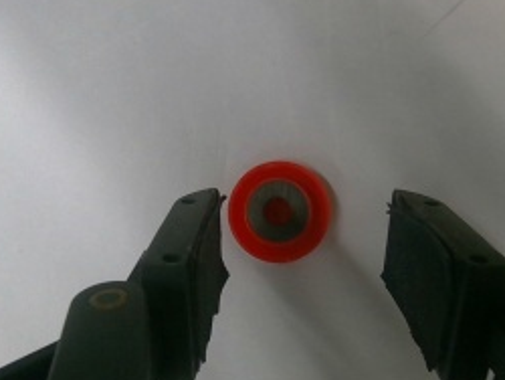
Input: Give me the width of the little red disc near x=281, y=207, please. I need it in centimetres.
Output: about 2.9 centimetres
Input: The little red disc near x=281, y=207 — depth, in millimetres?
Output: about 127 millimetres
